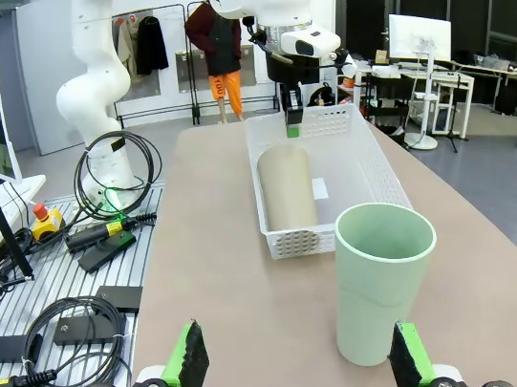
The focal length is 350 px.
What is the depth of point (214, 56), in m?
3.026
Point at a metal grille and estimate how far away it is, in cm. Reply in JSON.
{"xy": [60, 277], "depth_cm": 66.9}
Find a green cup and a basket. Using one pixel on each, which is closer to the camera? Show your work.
Green cup: pixel (385, 242), depth: about 34.1 cm
Basket: pixel (338, 141), depth: about 66.2 cm
Comparison: 34.1 < 66.2
Closer to the camera: green cup
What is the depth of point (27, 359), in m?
0.452
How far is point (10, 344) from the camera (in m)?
0.482
